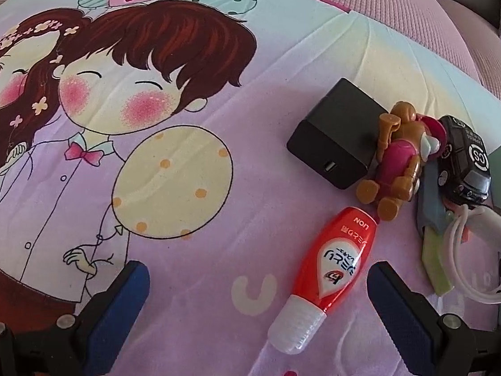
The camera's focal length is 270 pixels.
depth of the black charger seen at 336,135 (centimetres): 12.8
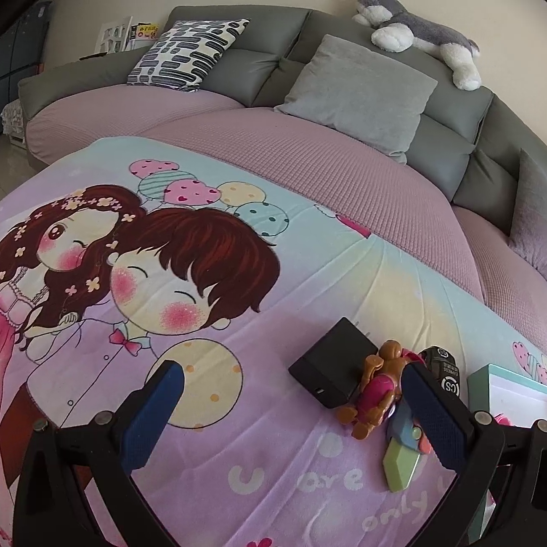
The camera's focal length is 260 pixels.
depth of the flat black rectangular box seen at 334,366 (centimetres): 15.6
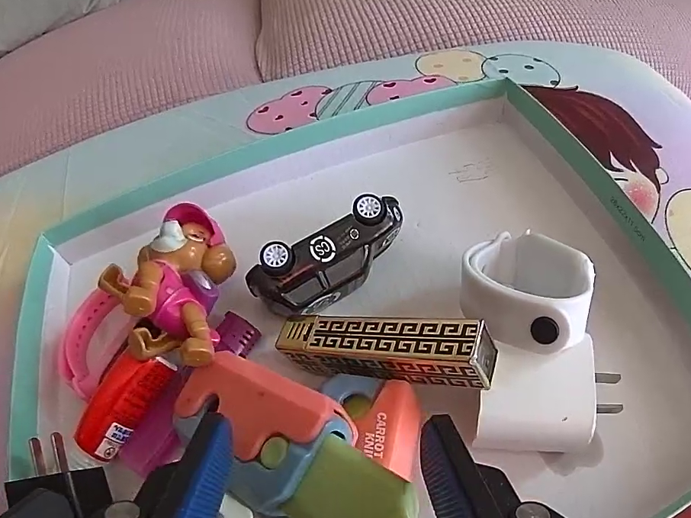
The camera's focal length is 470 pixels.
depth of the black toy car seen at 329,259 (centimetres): 18.5
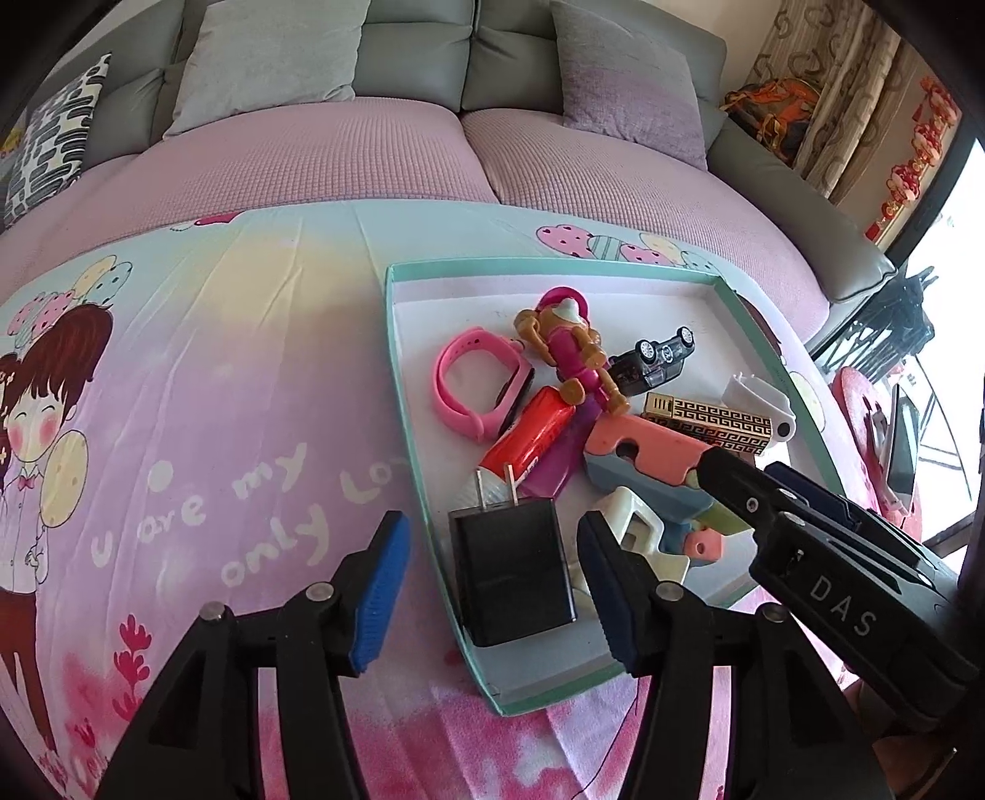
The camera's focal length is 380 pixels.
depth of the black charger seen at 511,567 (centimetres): 12.6
